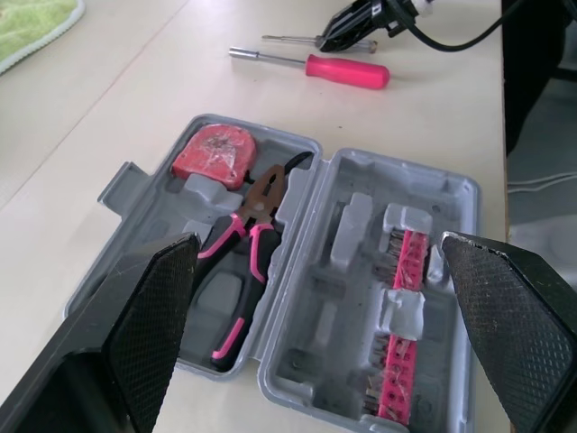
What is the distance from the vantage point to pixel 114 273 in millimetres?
69

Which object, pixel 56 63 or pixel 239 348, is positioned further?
pixel 56 63

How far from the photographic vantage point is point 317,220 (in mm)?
257

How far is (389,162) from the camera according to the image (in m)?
0.288

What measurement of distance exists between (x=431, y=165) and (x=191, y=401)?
266mm

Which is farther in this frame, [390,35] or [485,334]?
[390,35]

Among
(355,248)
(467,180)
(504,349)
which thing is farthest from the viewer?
(467,180)

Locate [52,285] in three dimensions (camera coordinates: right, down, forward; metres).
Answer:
(-0.171, 0.050, 0.253)

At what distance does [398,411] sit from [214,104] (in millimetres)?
310

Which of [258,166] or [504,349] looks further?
[258,166]

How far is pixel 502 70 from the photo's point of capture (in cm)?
39.4

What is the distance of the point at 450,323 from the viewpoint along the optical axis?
0.233 metres

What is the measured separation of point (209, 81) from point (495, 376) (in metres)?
0.378

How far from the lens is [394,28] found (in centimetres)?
35.5

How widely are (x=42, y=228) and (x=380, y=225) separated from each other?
0.871ft

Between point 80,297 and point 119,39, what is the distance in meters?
0.343

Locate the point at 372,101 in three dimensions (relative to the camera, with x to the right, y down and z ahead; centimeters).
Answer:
(8.5, -11.8, 36.3)

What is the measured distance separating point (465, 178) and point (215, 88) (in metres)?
0.260

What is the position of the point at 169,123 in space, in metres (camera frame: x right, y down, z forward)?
(-0.117, -0.092, 0.346)

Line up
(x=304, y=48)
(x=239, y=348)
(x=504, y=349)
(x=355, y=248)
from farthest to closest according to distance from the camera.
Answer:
(x=304, y=48), (x=355, y=248), (x=239, y=348), (x=504, y=349)

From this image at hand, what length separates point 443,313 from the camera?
0.773ft

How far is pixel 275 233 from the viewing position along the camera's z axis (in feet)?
0.846

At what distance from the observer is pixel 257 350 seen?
0.210 meters
